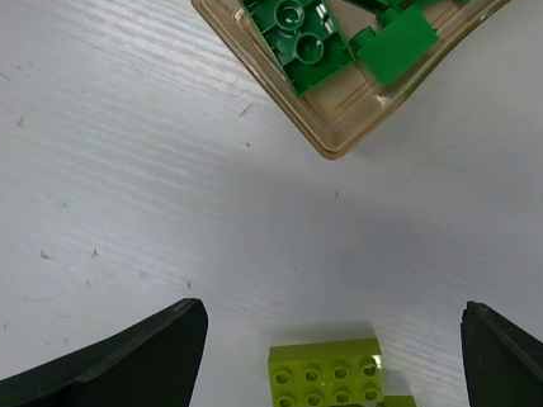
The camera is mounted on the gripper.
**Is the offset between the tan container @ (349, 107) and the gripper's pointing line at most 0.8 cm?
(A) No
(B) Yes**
A

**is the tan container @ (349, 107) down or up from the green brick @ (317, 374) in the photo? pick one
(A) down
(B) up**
B

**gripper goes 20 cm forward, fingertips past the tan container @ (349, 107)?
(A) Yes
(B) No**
A

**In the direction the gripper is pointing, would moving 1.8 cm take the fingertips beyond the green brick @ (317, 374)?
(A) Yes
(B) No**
B

